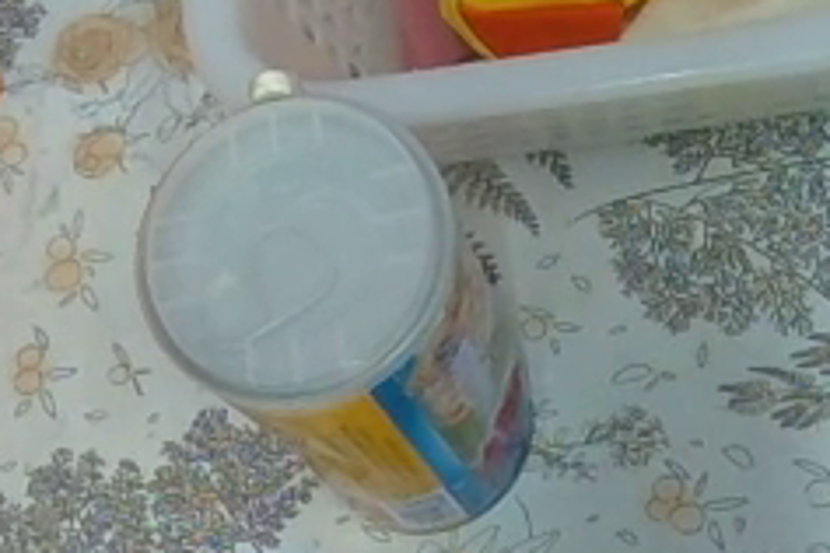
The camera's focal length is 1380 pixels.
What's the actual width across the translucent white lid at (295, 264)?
~6.4 centimetres

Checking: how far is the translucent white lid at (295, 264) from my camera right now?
~27.1 centimetres

